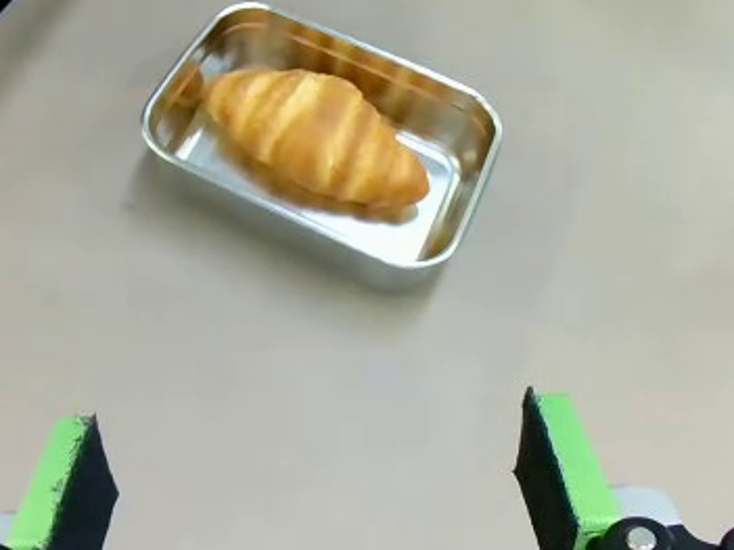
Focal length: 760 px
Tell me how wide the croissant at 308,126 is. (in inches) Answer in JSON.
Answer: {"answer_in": 2.7}
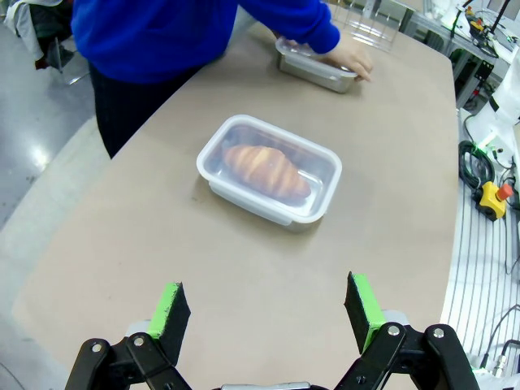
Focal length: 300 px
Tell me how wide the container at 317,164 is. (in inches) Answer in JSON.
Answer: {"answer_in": 5.3}
